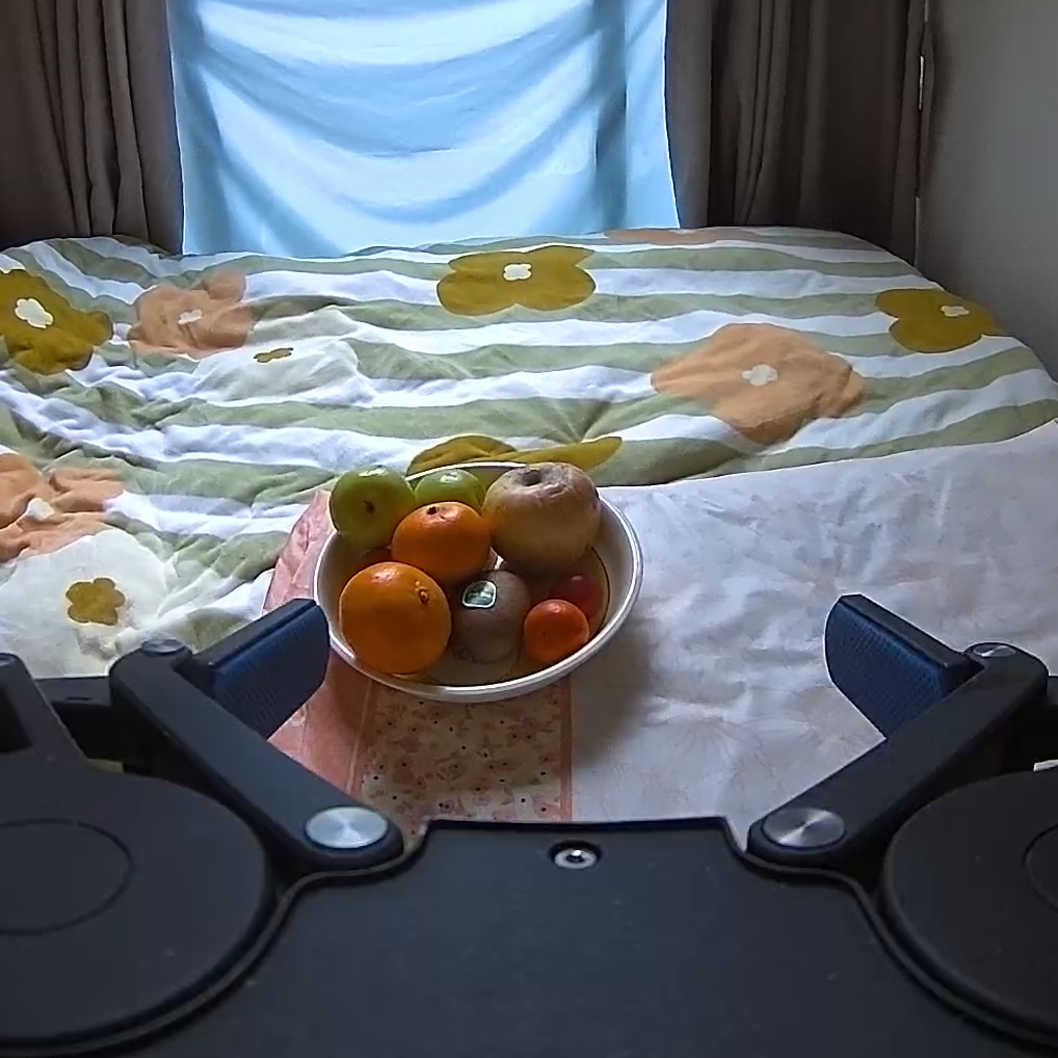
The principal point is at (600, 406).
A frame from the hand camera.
How is the brownish apple positioned relative to the camera? Give its x, y, z in m, where the axes are x right, y down, z forward.
(-0.018, 0.052, 0.448)
Tell me the coordinates of the small mandarin in the camera's frame of reference, where the axes are x right, y down, z forward, in m.
(-0.010, 0.108, 0.406)
Express the location of the kiwi relative to the camera as a 3D vector in m, with the axes being x right, y down, z forward.
(-0.045, 0.099, 0.411)
